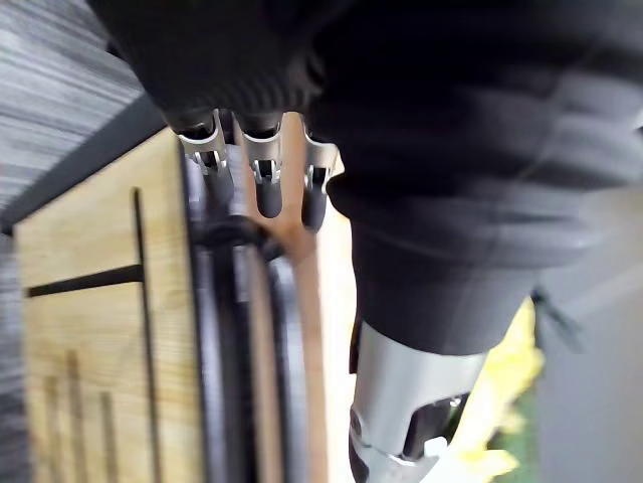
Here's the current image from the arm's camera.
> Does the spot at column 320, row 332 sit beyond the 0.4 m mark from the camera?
No.
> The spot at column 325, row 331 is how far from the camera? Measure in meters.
0.172 m.
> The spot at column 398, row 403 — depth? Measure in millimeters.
71 mm.
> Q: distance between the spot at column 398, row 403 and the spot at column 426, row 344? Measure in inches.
0.7 in.
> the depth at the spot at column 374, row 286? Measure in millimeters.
65 mm.
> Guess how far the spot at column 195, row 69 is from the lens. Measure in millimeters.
70 mm.
